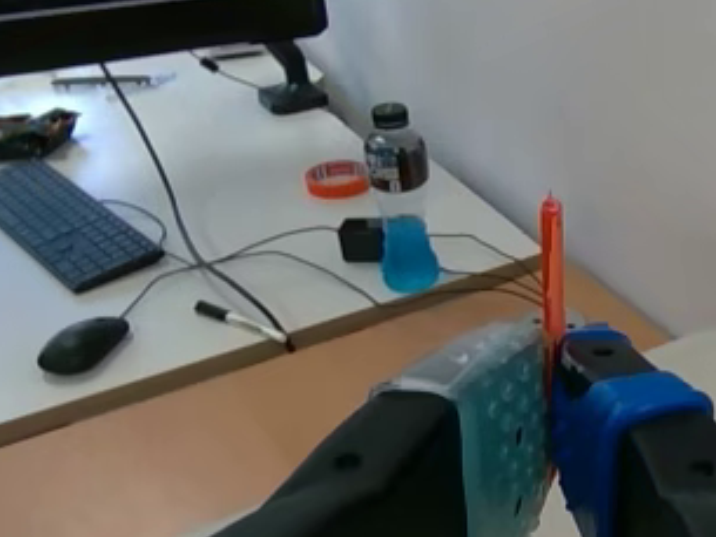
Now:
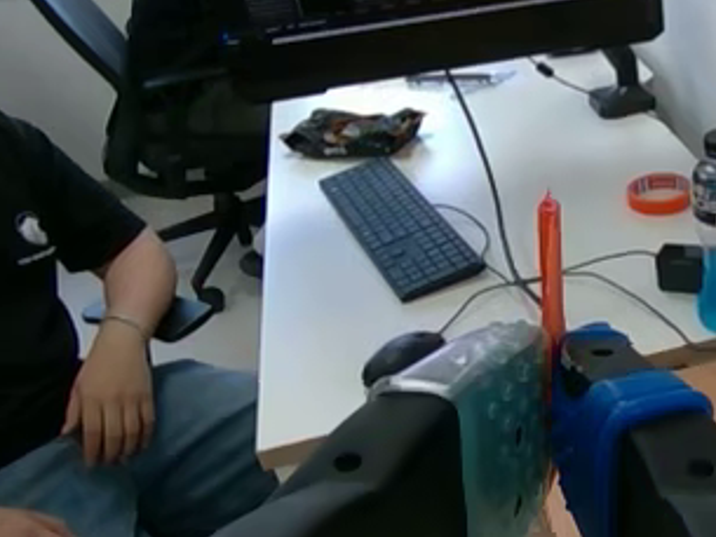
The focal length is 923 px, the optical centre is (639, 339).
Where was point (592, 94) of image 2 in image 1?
[262, 91]
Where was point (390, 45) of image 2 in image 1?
[33, 37]
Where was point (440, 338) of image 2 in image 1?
[126, 322]
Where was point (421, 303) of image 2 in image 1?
[97, 292]
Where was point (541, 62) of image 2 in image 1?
[204, 57]
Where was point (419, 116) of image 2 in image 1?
[71, 116]
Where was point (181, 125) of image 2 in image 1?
out of view
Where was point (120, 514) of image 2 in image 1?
out of view
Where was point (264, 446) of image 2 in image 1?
out of view
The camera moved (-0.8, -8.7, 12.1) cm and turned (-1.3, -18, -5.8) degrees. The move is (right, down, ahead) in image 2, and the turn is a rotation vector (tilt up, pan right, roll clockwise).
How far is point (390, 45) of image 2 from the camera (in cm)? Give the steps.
Same point in image 1: (33, 37)
Lens distortion: too large to triangulate
Depth ≈ 126.4 cm
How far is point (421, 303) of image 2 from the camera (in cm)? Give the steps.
Same point in image 1: (97, 292)
Lens distortion: too large to triangulate
Depth ≈ 112.7 cm
